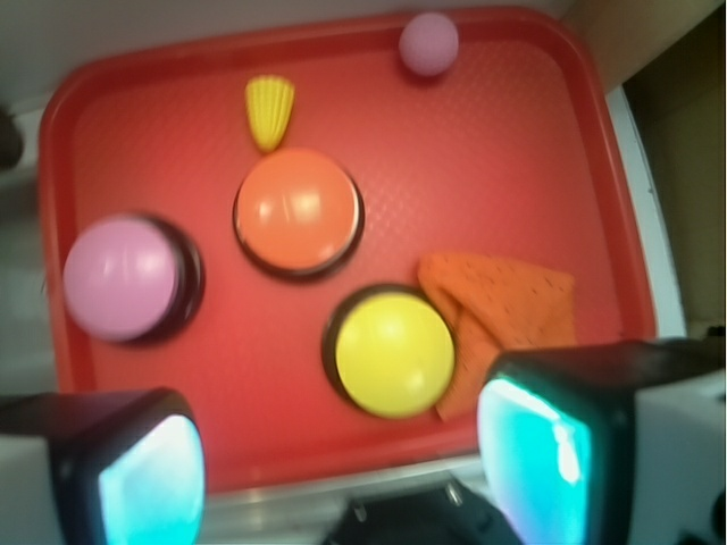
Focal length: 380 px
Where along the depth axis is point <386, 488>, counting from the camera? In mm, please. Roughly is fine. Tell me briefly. Close to 238 mm.
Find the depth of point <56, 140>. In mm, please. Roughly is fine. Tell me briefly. Maybe 248 mm.
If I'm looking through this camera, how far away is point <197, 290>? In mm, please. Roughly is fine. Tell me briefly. About 239 mm.
